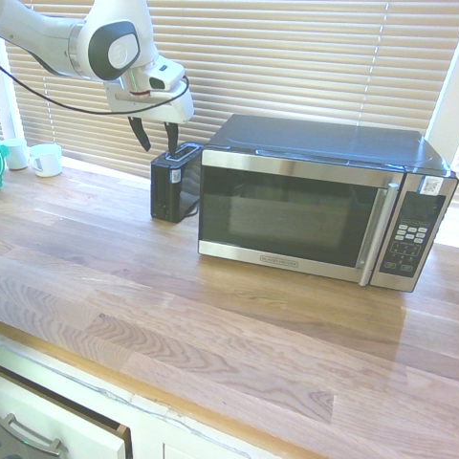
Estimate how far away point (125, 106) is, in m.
0.798
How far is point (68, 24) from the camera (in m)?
0.607
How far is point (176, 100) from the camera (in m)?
0.719
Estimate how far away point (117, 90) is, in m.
0.776
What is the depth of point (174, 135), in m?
0.803
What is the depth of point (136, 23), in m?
0.632
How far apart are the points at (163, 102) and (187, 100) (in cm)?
5.2
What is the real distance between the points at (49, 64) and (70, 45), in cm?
7.7
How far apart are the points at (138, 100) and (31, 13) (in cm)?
24.3
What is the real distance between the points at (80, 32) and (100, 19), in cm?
3.7
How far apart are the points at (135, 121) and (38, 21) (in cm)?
27.3
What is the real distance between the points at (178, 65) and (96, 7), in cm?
17.6
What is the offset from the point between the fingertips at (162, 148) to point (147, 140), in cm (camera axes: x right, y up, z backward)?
-3.4, 2.2, -1.0
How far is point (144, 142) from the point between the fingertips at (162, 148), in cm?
4.3
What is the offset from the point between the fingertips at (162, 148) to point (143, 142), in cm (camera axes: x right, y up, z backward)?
-4.2, 1.3, 0.1
